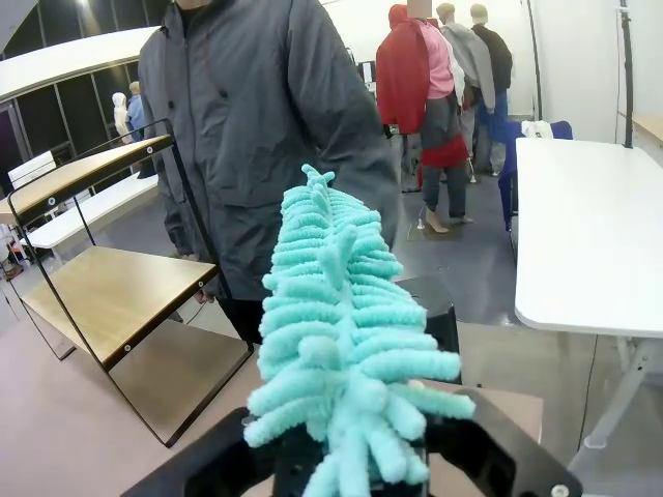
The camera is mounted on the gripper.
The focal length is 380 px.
**Question:** Along the viewing direction, how far away is the spot at (x=209, y=361)? Answer in a sentence.
**Answer:** The z-distance from the camera to the spot at (x=209, y=361) is 0.56 m.

**Question:** How distant is the spot at (x=144, y=178) from the spot at (x=154, y=317)? Answer in a sentence.
**Answer:** In the real scene, the spot at (x=154, y=317) and the spot at (x=144, y=178) are separated by 2.01 m, point to point.

**Question:** Give me the direct distance from the spot at (x=535, y=74) to the spot at (x=464, y=155). Answer in a sentence.
**Answer:** The direct distance between the spot at (x=535, y=74) and the spot at (x=464, y=155) works out to 1.73 m.

**Question:** Which is nearest the camera out of the spot at (x=464, y=155) and the spot at (x=535, y=74)? Answer in a sentence.
**Answer:** Comparing how far the spot at (x=464, y=155) and the spot at (x=535, y=74) are from the camera, the nearer is the spot at (x=464, y=155).

**Question:** depth of the spot at (x=606, y=125)
Answer in a sentence.
**Answer:** Along the camera's viewing axis, the spot at (x=606, y=125) is 2.58 m out.

